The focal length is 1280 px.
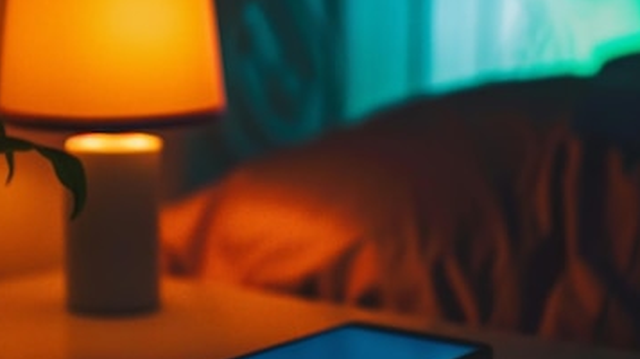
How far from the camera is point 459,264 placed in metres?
1.16

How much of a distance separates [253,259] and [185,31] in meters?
0.25

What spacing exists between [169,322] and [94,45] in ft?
0.83

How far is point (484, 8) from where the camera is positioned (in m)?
1.52

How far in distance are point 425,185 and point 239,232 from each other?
21 cm

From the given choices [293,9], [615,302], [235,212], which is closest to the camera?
[615,302]

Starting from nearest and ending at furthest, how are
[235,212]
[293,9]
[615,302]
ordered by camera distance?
[615,302]
[235,212]
[293,9]

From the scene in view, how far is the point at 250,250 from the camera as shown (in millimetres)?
1280

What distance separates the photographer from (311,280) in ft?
4.06

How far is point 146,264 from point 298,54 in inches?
20.5

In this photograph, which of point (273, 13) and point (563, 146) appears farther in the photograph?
point (273, 13)

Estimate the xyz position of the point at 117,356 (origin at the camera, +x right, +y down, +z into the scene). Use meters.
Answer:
(-0.16, 0.14, 1.01)

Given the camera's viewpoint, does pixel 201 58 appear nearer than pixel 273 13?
Yes

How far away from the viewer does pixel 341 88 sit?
1.62m

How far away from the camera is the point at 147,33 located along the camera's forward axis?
1137 millimetres

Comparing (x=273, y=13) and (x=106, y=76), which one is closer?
(x=106, y=76)

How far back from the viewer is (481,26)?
153cm

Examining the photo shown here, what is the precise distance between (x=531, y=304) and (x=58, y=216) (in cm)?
54

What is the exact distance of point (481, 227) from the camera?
1.15 metres

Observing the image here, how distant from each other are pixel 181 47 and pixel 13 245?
324mm

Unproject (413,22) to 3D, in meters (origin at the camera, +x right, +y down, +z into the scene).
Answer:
(0.11, -0.19, 1.58)

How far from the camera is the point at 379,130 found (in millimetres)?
1275

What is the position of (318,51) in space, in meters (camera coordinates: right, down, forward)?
(0.00, -0.16, 1.62)
